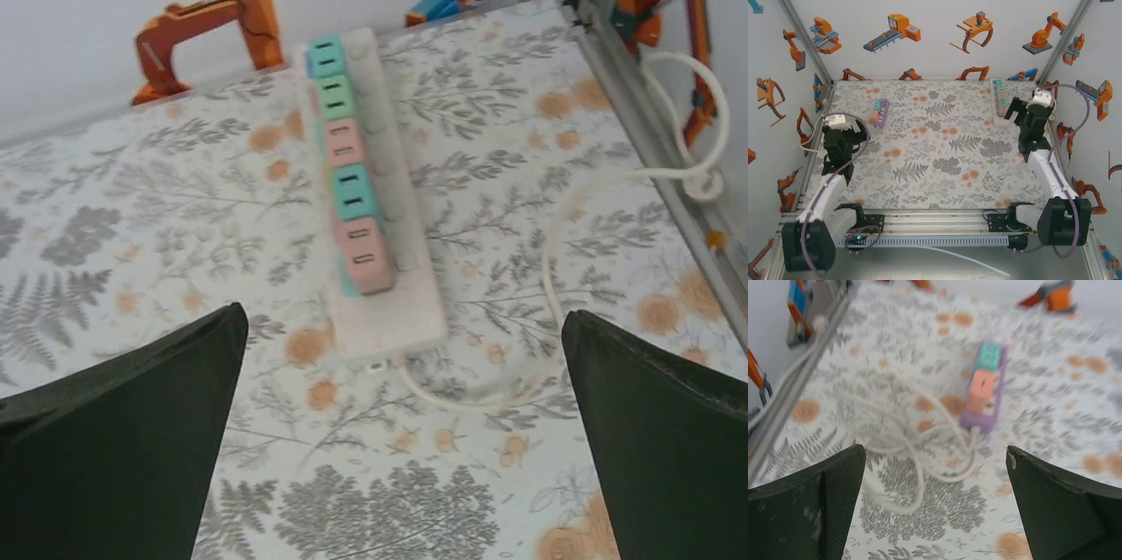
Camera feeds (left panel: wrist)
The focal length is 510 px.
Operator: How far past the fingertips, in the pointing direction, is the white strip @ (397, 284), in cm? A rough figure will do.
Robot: Roughly 13 cm
